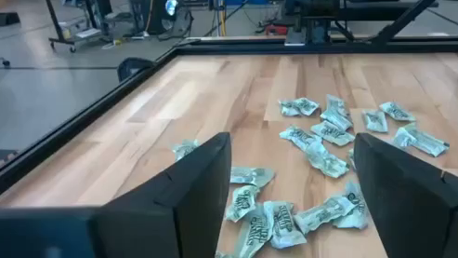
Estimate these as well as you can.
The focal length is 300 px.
how much distance between gripper fingers and the green-white paper packet at column 336, row 207 Answer: About 0.189 metres
